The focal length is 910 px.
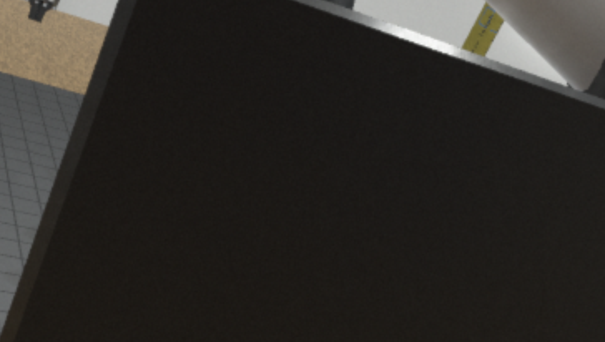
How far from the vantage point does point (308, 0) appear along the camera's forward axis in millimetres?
306

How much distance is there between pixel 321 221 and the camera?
340mm

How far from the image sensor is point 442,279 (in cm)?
37.4

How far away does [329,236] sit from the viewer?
344 millimetres
